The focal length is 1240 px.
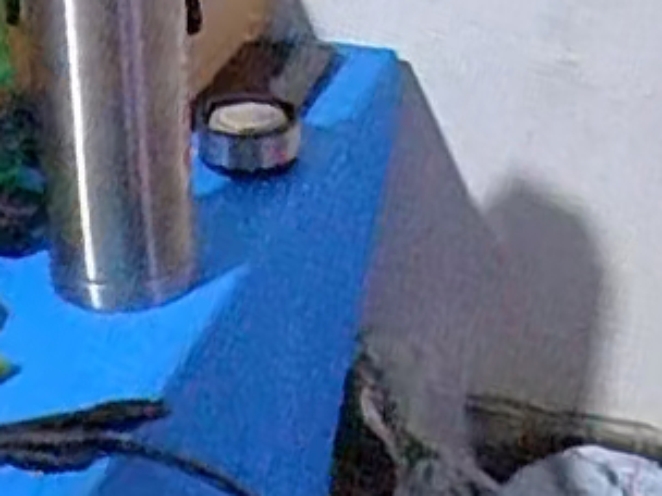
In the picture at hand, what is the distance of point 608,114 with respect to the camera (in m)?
1.025

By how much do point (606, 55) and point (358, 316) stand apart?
0.307 metres

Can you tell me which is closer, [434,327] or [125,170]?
[125,170]

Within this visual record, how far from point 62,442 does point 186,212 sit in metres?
0.171

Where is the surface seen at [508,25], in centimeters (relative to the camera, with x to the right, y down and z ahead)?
(14.5, -18.2, 100.8)

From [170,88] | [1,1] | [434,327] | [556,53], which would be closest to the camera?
[170,88]

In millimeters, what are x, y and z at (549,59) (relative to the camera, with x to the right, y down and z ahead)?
(180, -155, 1017)

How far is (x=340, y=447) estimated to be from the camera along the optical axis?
105.4 cm

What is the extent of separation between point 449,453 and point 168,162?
523 mm

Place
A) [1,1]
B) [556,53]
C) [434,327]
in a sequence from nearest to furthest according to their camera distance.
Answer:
[1,1]
[556,53]
[434,327]

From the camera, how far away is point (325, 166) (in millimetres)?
1037

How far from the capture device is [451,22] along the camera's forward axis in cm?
104.1

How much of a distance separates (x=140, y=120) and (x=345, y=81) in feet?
1.264

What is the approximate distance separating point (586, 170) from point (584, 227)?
57 mm

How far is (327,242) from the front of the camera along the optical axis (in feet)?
3.478

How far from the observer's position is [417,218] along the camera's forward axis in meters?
1.084

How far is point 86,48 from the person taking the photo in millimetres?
602

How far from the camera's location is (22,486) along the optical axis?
53.8 cm

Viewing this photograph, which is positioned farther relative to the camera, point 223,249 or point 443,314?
point 443,314

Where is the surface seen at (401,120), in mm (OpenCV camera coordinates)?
(59, -107, 1038)

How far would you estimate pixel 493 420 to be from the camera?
1098mm

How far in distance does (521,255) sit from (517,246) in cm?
1.1

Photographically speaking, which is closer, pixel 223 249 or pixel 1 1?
pixel 1 1
